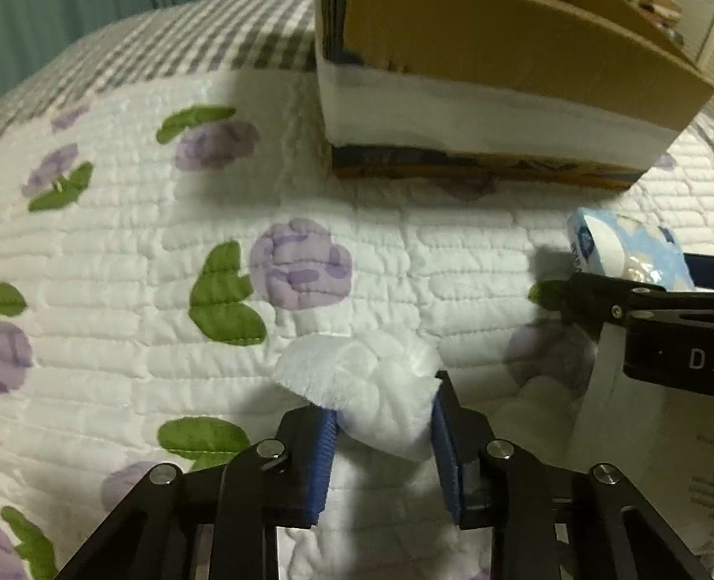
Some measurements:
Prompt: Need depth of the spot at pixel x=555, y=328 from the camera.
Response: Approximately 14.9 cm.

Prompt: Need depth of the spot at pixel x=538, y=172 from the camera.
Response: Approximately 18.0 cm.

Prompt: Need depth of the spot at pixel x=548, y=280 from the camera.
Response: Approximately 16.2 cm.

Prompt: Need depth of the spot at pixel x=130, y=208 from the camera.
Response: Approximately 15.6 cm.

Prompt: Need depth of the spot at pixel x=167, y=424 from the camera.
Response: Approximately 11.5 cm.

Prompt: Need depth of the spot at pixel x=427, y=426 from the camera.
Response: Approximately 9.6 cm.

